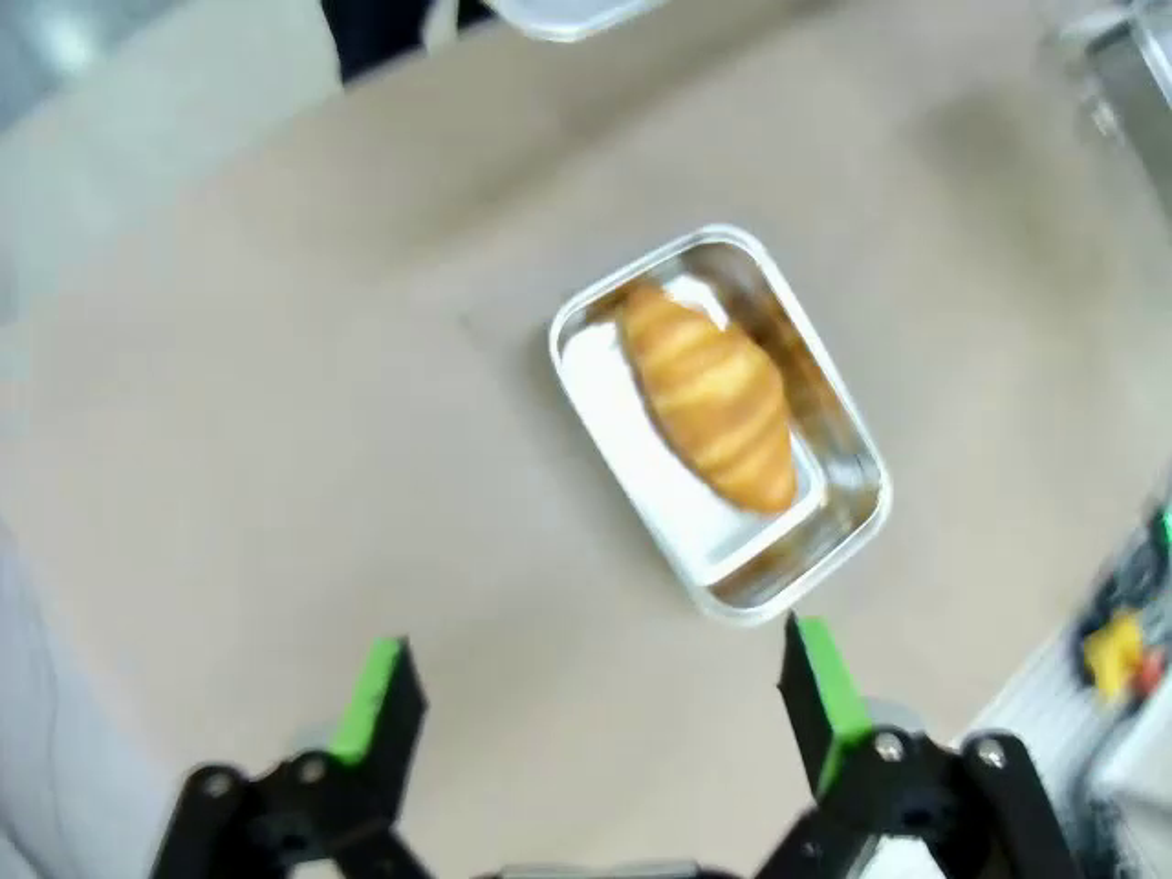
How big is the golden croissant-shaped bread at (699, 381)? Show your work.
Physical span ≈ 13.4 cm
Edges: (624, 306), (795, 477)
Span in the image = sqrt((795 - 624)^2 + (477 - 306)^2) = 242 px
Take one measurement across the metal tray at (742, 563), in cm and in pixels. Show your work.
Physical span ≈ 19.4 cm
Edges: (631, 264), (820, 578)
Span in the image = sqrt((820 - 631)^2 + (578 - 264)^2) = 366 px
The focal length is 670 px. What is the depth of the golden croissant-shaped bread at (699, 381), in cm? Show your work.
Distance from the camera = focal length * physical span / span in the image = 670 * 13.4 / 242 = 37.1 cm
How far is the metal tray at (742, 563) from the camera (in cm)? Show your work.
Distance from the camera = focal length * physical span / span in the image = 670 * 19.4 / 366 = 35.5 cm
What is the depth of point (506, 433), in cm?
36.0
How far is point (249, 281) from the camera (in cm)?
33.6
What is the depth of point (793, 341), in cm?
34.2
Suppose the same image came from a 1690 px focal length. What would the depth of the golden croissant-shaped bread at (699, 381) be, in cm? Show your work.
Distance from the camera = focal length * physical span / span in the image = 1690 * 13.4 / 242 = 93.6 cm
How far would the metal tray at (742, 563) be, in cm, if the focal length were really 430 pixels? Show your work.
Distance from the camera = focal length * physical span / span in the image = 430 * 19.4 / 366 = 22.8 cm
